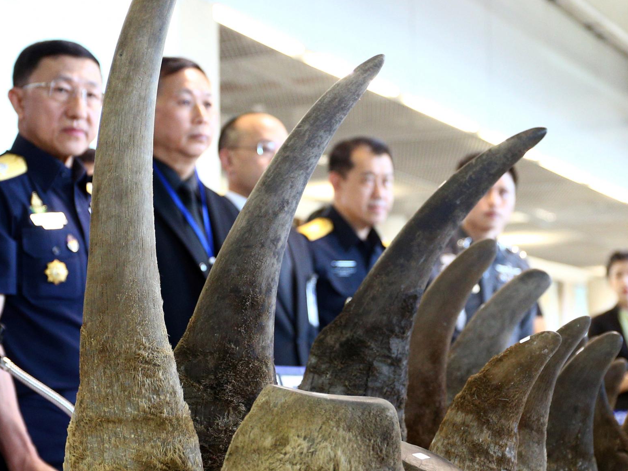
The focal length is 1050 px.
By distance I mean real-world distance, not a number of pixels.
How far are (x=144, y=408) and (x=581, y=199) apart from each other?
10.5 m

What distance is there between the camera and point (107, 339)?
797 mm

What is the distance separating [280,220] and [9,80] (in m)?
2.78

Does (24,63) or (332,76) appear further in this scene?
(332,76)

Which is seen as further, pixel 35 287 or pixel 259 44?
pixel 259 44

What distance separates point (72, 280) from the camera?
2.27 meters

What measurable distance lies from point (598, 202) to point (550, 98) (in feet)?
9.99

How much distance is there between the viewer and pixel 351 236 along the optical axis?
3437mm

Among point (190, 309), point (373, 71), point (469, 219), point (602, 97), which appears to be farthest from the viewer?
point (602, 97)

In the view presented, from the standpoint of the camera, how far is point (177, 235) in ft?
7.36

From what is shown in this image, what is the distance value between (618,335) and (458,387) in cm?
19

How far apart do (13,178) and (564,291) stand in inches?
700

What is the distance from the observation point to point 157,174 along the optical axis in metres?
2.44

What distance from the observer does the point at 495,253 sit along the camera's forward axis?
1095 mm

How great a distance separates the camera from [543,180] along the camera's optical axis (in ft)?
31.8

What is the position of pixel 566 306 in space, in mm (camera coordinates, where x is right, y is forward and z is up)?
(4586, 19286, -1291)

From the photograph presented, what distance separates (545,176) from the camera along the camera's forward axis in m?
9.38

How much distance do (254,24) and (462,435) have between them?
4.07 m

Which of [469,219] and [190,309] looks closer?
[190,309]

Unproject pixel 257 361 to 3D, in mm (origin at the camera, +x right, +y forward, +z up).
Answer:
(-46, 865, -104)

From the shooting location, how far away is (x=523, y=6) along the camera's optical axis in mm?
8154

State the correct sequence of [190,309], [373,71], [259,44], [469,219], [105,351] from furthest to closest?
[259,44] > [469,219] > [190,309] > [373,71] > [105,351]

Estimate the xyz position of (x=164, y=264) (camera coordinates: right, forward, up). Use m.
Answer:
(-0.32, 2.22, -0.06)
